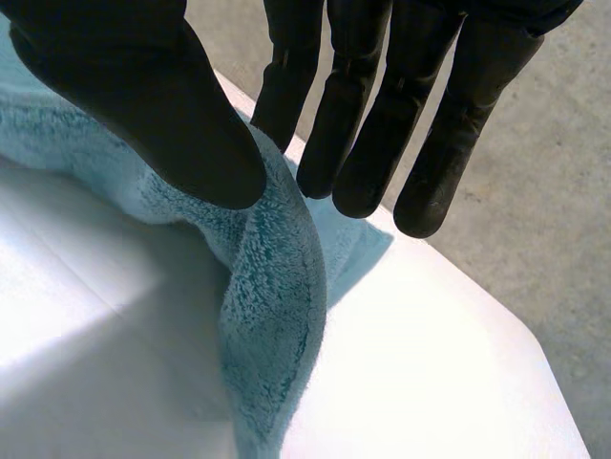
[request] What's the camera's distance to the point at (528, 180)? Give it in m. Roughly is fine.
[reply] 0.60 m or so.
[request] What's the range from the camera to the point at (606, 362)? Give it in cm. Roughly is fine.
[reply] Roughly 62 cm from the viewpoint.
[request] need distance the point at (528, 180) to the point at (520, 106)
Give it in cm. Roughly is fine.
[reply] 12 cm or so.
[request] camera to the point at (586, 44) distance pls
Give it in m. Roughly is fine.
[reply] It's 0.53 m away.
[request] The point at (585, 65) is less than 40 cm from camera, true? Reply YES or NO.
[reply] NO
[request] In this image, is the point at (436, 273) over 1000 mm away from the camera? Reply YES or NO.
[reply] NO
